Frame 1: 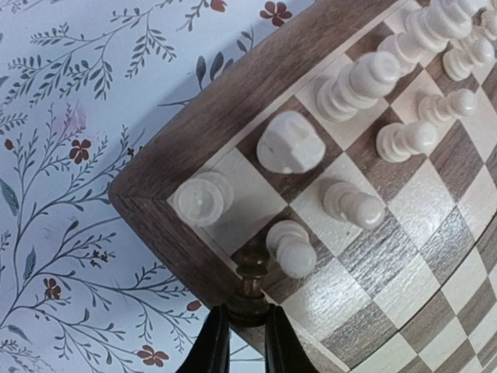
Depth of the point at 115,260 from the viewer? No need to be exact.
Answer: 126 millimetres
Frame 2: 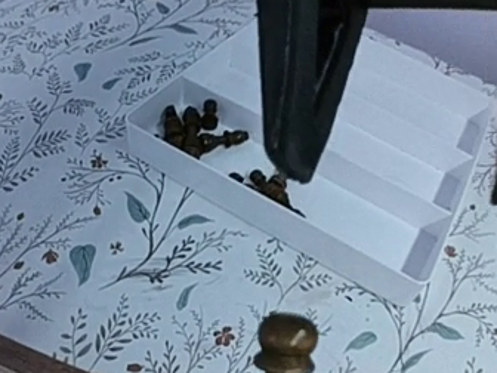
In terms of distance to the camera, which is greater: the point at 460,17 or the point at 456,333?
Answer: the point at 460,17
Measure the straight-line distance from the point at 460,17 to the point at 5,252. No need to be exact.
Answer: 560 millimetres
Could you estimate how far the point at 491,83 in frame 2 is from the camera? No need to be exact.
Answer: 596 millimetres
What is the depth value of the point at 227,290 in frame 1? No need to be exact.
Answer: 101 millimetres
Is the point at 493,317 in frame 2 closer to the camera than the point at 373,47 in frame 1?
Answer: no
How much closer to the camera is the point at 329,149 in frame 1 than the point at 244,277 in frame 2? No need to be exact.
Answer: 255 millimetres
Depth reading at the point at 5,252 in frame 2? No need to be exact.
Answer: 341 millimetres
